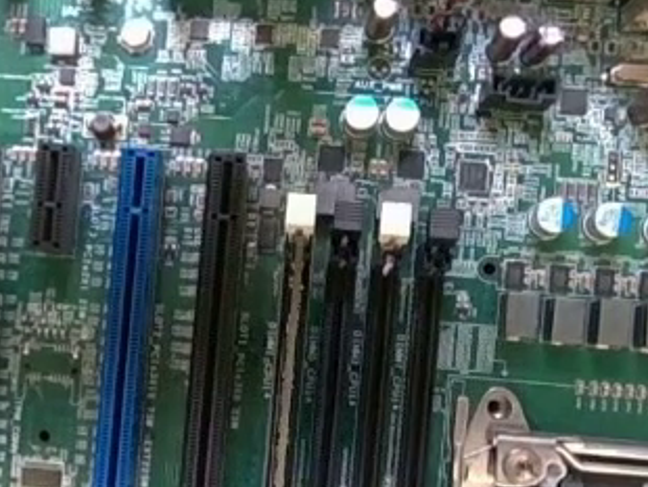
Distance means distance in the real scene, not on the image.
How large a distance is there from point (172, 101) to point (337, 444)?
0.091 metres

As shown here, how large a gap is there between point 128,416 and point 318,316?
50 mm

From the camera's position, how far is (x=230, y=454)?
19.1 centimetres

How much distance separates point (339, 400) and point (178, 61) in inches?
3.57

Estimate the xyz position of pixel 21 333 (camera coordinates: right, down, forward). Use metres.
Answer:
(-0.074, 0.022, 0.193)

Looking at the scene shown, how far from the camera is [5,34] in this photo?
203mm

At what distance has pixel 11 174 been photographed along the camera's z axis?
0.649 ft

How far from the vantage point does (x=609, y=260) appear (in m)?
0.201

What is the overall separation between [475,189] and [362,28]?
4.7 centimetres

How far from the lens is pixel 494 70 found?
0.673ft

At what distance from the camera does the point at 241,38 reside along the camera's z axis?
0.673 feet

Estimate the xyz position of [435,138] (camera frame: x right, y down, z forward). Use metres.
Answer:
(0.026, -0.024, 0.204)

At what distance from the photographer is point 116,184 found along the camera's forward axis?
0.199 meters

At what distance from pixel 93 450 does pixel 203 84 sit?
0.093 metres

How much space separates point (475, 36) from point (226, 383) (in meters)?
0.101

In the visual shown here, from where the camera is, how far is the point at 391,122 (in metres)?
0.195

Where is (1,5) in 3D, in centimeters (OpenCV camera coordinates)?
(-8.0, -6.0, 20.4)

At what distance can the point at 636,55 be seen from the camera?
20.9cm
